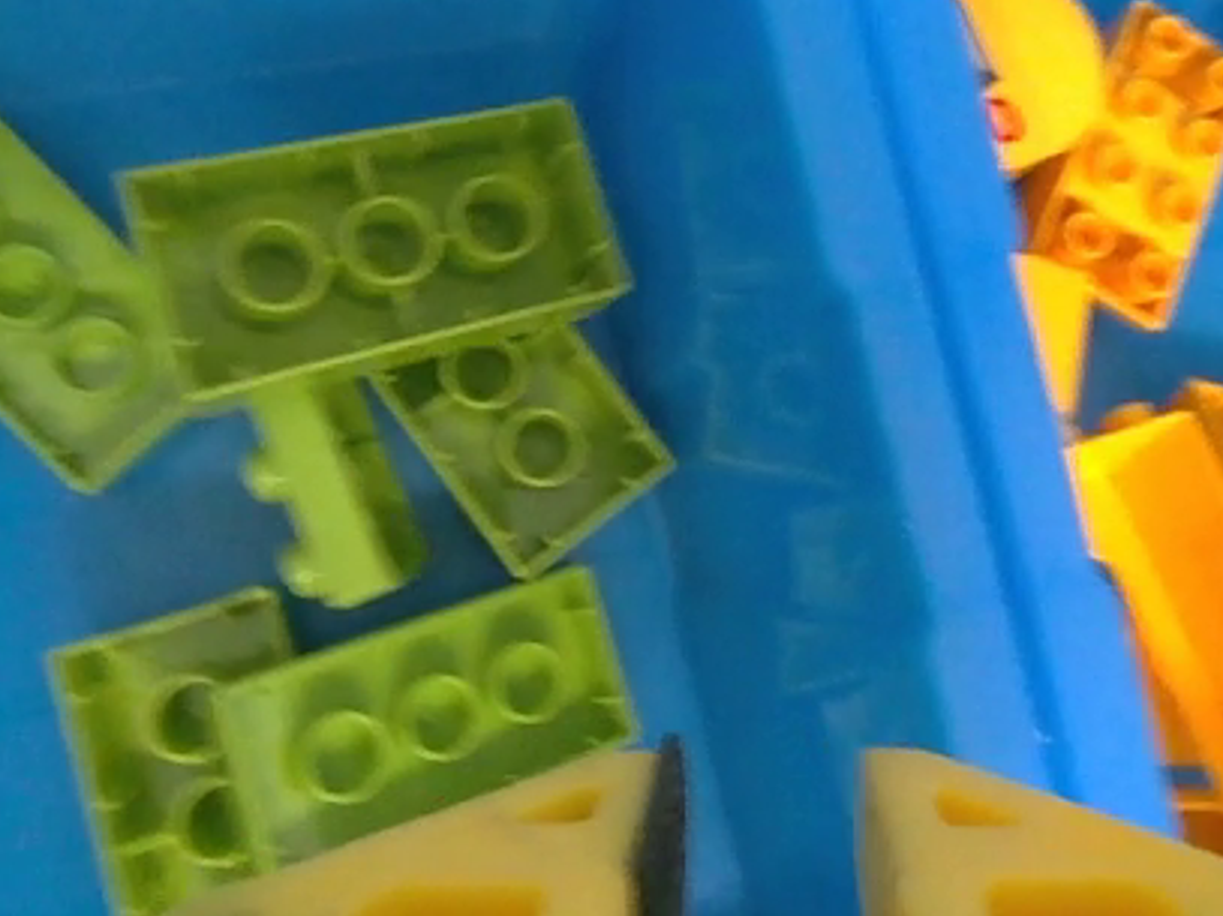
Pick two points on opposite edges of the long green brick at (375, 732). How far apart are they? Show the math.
Actual span ≈ 6.0 cm
Endpoints: (242, 780), (610, 649)
Span in the image = √((610 - 242)² + (780 - 649)²) = 391 px
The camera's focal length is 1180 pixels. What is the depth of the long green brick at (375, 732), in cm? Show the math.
Depth = focal length · actual span / span in the image = 1180 · 6.0 / 391 = 18.1 cm
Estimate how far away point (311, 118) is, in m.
0.212
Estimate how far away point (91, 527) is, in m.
0.196
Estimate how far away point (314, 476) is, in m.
0.177
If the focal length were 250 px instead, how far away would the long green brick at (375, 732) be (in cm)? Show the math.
Depth = focal length · actual span / span in the image = 250 · 6.0 / 391 = 3.8 cm
